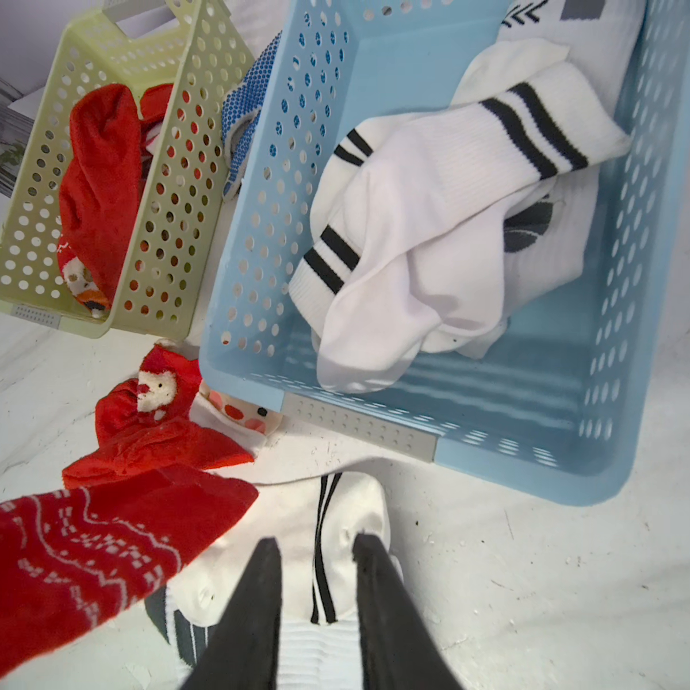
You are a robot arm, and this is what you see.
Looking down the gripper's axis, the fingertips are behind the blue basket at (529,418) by 11.8 cm.
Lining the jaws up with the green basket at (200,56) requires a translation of 9.6 cm to the left and 13.8 cm up.
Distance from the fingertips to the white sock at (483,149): 21.1 cm.
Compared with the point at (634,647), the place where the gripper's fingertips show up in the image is higher.
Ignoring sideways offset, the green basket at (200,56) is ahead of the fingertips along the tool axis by 31.6 cm.
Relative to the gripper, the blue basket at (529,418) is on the right.
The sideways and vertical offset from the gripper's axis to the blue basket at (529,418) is 12.2 cm to the right and 5.0 cm down.
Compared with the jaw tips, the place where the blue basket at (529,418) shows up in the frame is higher.
